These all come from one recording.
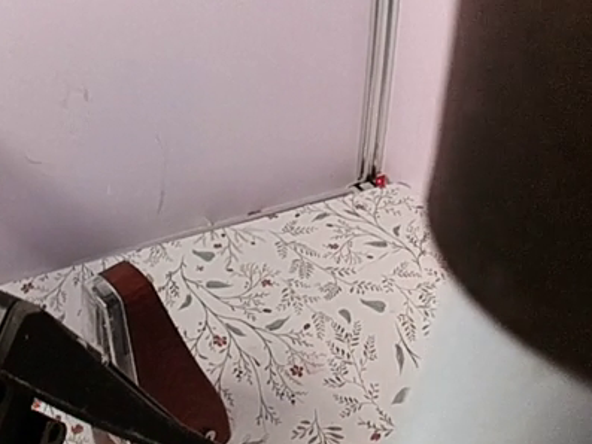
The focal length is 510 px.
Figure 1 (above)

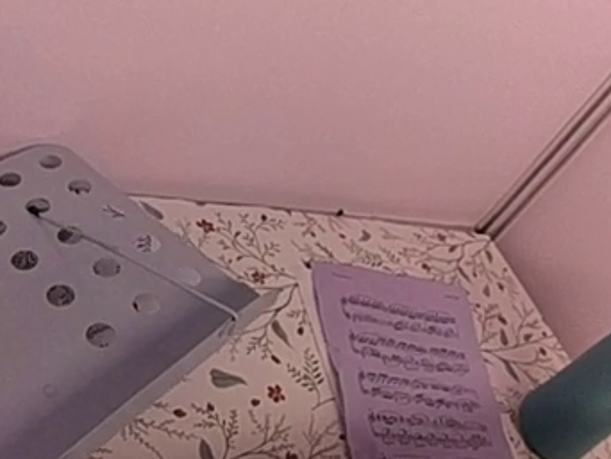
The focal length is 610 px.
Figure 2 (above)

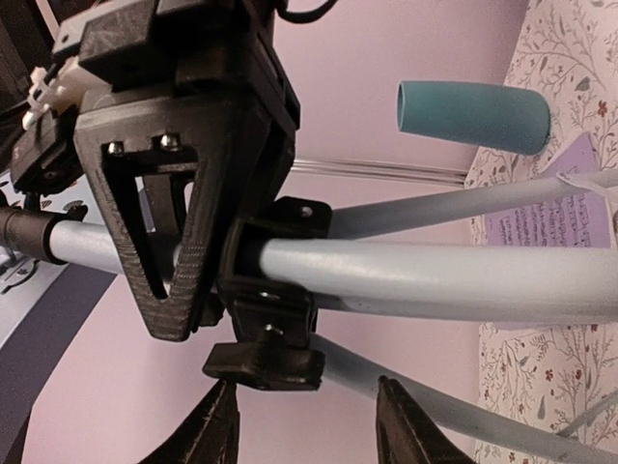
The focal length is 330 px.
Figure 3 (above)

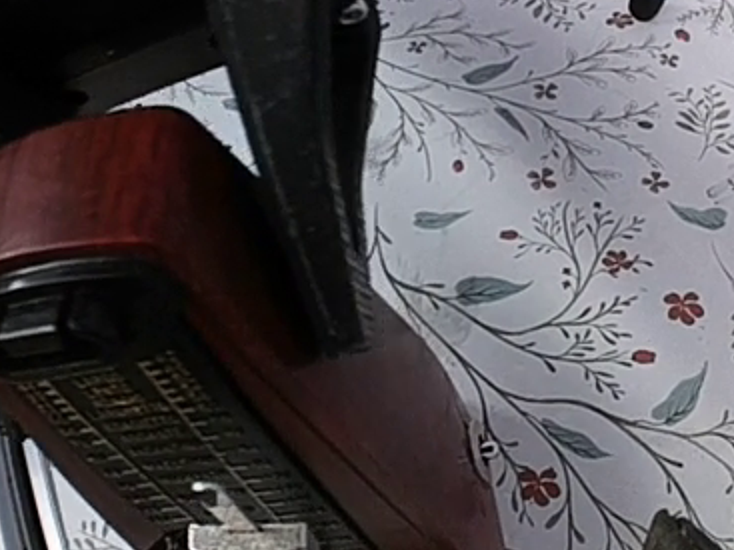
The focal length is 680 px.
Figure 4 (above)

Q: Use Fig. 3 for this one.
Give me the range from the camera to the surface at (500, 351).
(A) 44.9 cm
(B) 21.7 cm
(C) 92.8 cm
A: A
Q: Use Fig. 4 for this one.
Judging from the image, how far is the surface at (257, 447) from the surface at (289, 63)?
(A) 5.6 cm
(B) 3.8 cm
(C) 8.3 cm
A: A
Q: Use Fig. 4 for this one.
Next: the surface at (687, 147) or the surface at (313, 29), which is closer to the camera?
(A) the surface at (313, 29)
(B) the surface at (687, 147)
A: A
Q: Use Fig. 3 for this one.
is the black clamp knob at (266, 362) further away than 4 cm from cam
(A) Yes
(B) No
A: A
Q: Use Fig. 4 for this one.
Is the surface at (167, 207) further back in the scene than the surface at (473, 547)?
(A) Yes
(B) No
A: B
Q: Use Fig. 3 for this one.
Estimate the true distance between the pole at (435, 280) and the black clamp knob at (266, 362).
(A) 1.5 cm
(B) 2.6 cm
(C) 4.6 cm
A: C
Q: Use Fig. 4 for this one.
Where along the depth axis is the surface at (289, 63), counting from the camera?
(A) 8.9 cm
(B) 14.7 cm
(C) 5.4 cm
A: A
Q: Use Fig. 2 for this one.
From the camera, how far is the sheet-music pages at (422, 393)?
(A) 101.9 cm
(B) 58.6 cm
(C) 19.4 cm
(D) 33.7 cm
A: B
